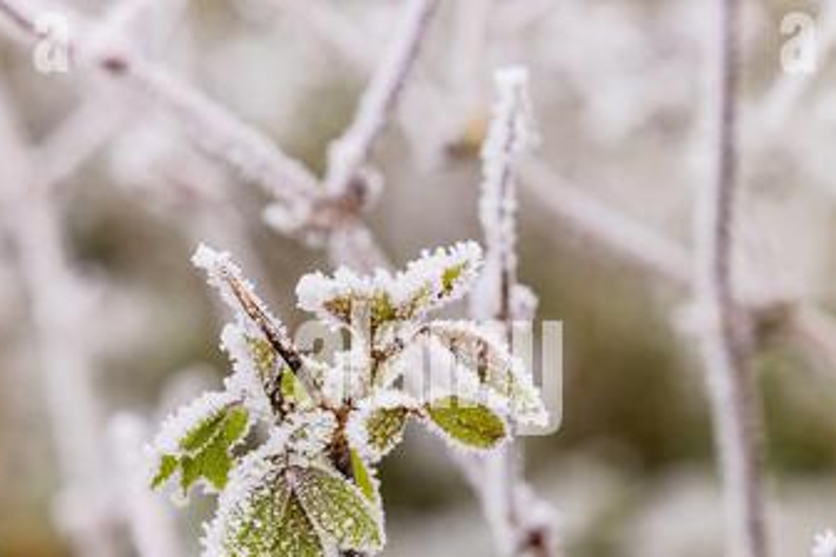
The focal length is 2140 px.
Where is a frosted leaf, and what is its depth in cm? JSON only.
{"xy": [391, 289], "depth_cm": 28.5}
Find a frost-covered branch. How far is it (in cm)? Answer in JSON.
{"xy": [506, 466], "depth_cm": 37.0}
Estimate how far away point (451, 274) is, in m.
0.287
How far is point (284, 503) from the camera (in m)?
0.285
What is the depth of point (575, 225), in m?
0.479
